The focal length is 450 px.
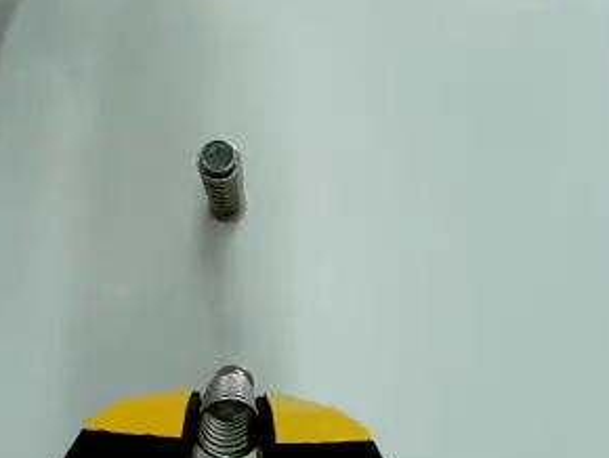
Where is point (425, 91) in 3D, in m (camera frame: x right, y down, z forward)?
(0.070, -0.074, 0.235)

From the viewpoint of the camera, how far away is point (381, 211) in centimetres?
21.4

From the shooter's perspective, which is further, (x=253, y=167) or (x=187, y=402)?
(x=253, y=167)

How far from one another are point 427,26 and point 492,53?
0.151 ft

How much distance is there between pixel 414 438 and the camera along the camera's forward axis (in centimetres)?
19.0

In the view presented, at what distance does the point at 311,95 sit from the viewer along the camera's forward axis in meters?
0.23

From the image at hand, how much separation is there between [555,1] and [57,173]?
0.36m

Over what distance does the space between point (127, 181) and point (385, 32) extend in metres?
0.17

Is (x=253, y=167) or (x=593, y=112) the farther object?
(x=593, y=112)

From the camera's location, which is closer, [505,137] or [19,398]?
[19,398]

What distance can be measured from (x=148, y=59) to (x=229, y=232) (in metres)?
0.11

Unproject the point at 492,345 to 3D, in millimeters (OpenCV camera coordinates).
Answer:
(96, 59, 205)

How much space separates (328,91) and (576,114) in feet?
0.56

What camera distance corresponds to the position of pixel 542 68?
9.96 inches

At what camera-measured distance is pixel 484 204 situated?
223mm

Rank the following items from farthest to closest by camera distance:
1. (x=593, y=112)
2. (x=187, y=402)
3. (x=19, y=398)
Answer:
(x=593, y=112) → (x=19, y=398) → (x=187, y=402)

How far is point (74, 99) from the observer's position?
0.687 ft

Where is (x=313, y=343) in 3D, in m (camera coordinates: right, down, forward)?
(0.005, 0.051, 0.196)

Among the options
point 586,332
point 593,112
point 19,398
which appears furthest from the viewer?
point 593,112

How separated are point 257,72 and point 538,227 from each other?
6.95 inches

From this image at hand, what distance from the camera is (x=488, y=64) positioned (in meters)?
0.25

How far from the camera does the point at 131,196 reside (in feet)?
0.66

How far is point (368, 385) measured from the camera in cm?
19.4
